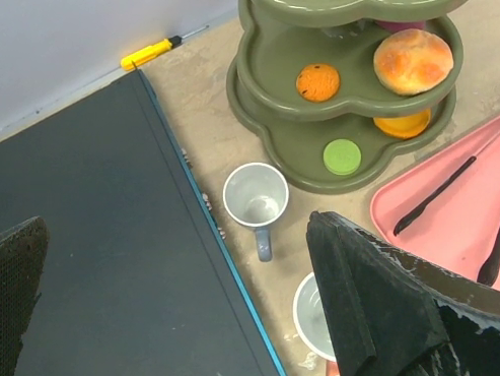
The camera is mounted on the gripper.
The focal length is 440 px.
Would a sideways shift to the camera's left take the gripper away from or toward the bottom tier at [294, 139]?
away from
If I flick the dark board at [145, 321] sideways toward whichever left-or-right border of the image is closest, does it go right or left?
left
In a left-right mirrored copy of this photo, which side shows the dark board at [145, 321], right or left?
right
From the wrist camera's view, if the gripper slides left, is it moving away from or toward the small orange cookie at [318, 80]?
away from
